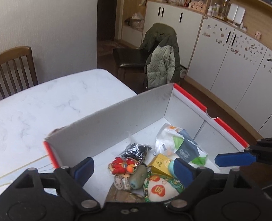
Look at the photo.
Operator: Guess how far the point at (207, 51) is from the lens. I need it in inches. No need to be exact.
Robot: approximately 63 in
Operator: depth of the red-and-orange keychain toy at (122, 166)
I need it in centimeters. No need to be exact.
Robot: approximately 24 cm
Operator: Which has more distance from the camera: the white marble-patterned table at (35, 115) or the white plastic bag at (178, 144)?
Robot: the white marble-patterned table
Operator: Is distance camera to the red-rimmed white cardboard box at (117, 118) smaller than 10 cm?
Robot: no
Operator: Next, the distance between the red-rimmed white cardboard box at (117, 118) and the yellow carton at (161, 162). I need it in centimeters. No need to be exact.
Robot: approximately 11 cm
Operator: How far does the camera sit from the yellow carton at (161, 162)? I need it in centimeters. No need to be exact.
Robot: approximately 27 cm
